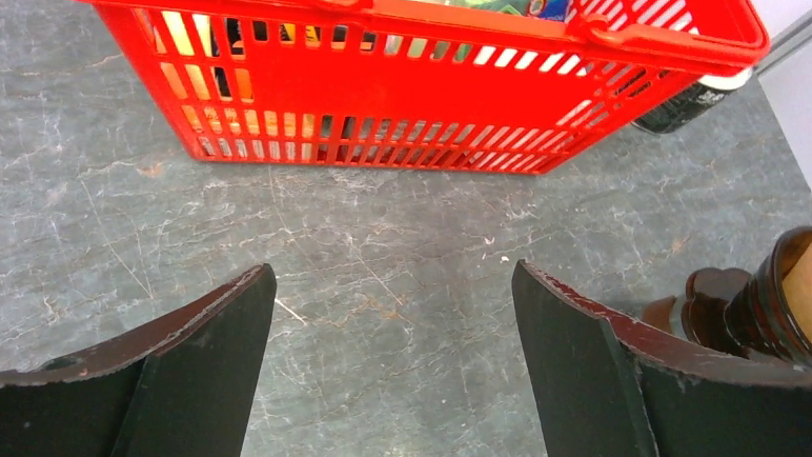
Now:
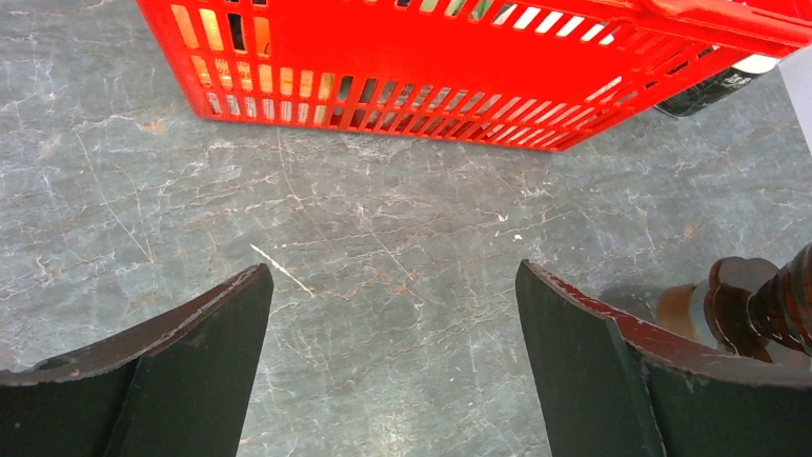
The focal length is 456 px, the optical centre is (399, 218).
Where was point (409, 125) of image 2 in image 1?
[392, 157]
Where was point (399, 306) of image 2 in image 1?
[389, 331]
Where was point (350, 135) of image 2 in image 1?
[338, 169]
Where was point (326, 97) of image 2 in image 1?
[310, 135]
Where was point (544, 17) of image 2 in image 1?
[500, 53]
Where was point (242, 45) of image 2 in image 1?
[228, 93]
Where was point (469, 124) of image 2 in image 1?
[450, 153]
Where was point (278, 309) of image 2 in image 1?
[272, 338]
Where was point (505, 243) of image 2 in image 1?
[492, 265]
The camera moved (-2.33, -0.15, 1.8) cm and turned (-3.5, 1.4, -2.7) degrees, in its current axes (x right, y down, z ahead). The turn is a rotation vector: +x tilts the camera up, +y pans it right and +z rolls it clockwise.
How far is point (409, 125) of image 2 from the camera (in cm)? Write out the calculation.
Match in image 1: (392, 157)
Lens distortion: small
Corrected for the turn = (392, 157) rotated by (3.5, -1.4, 2.7) degrees = (384, 128)
Shift in x = 384 − 409 = -25 px
Pixels from centre = 384 − 399 = -15 px
Depth = (focal length × move right − pixels from centre × move ahead) / shift = (456 × (-2.33) − (-15) × 1.8) / (-25) = (-1062.48 − (-27)) / (-25) = -1035.48 / (-25) = 41.4 cm
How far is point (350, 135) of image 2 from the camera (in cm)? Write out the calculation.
Match in image 1: (338, 169)
Lens distortion: small
Corrected for the turn = (338, 169) rotated by (3.5, -1.4, 2.7) degrees = (329, 137)
Shift in x = 329 − 350 = -21 px
Pixels from centre = 329 − 399 = -70 px
Depth = (focal length × move right − pixels from centre × move ahead) / shift = (456 × (-2.33) − (-70) × 1.8) / (-21) = (-1062.48 − (-126)) / (-21) = -936.48 / (-21) = 44.6 cm
